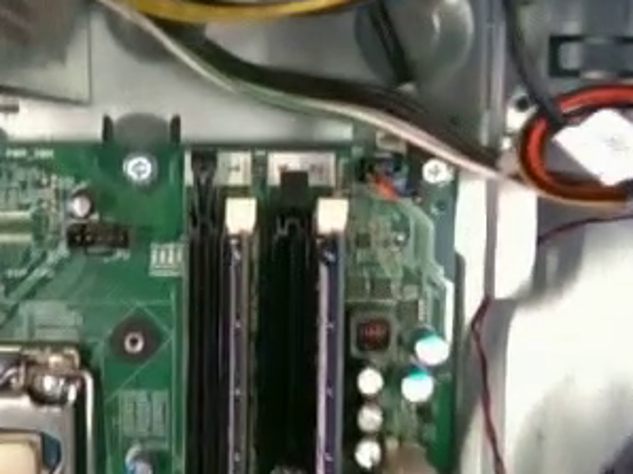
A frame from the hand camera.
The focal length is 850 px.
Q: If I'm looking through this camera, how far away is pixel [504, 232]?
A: The depth is 22.5cm.
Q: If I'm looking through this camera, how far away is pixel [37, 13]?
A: The depth is 13.6cm.
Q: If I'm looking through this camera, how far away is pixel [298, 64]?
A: The depth is 21.6cm.
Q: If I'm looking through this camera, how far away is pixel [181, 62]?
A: The depth is 21.2cm.
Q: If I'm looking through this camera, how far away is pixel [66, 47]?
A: The depth is 17.0cm.
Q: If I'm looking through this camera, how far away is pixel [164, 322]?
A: The depth is 21.0cm.
